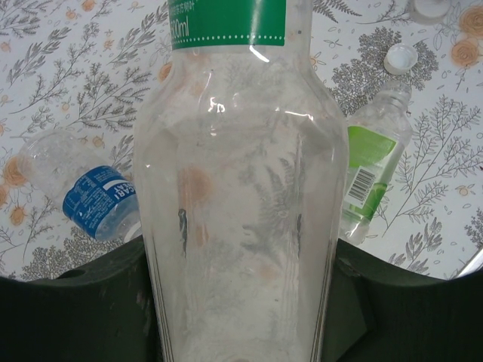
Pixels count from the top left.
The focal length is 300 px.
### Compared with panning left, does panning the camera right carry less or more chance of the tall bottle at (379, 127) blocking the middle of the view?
more

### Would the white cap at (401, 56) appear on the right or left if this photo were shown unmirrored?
right

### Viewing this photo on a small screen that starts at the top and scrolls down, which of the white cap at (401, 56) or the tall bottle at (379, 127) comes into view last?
the tall bottle

